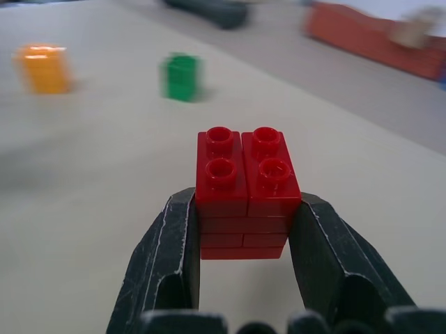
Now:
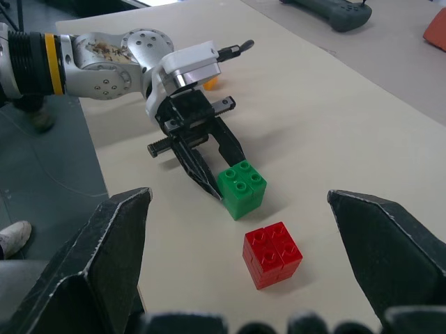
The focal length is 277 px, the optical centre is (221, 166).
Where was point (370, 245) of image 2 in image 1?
on the gripper
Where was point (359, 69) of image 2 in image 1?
[244, 59]
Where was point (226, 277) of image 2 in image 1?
out of view
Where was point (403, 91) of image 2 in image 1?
[289, 75]
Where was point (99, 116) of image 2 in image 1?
out of view
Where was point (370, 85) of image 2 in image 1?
[256, 72]
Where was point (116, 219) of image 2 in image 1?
on the gripper
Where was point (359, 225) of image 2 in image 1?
on the gripper
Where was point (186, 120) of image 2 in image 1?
out of view
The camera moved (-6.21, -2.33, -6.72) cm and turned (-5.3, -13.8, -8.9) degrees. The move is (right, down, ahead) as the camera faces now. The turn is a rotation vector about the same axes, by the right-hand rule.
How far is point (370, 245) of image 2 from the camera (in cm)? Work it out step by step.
Same point in image 1: it moves with the camera, so can't triangulate
Depth by eye ≈ 7.9 cm
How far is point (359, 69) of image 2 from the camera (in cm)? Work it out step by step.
Same point in image 1: (244, 59)
Lens distortion: small
Without the rotation = (244, 59) rotated by (5.3, 13.8, 8.9) degrees = (337, 32)
Disparity in y = 32 - 69 = -37 px
Pixels from centre = 32 - 166 = -134 px
Depth = (focal length * move down - pixels from centre * move ahead) / disparity = (277 * (-2.33) - (-134) * (-6.72)) / (-37) = (-645.41 - 900.48) / (-37) = -1545.89 / (-37) = 41.8 cm
